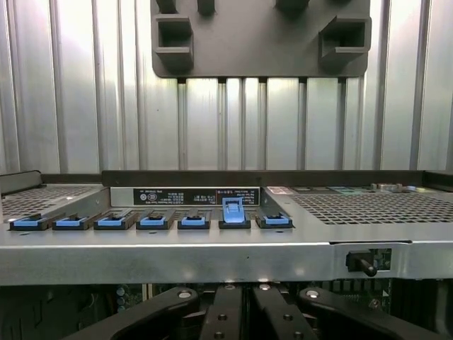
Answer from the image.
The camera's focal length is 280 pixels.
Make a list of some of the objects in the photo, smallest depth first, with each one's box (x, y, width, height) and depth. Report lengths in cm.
1. metal server chassis: [0, 171, 453, 114], 11.6 cm
2. blue latch: [13, 217, 33, 10], 13.4 cm
3. blue latch: [55, 217, 33, 10], 13.4 cm
4. blue latch: [97, 217, 28, 10], 13.5 cm
5. blue latch: [140, 217, 25, 9], 13.6 cm
6. blue latch: [181, 216, 24, 10], 13.6 cm
7. blue latch: [264, 215, 25, 10], 14.2 cm
8. blue latch: [222, 197, 23, 26], 14.8 cm
9. dark gray plastic panel: [151, 0, 221, 77], 26.0 cm

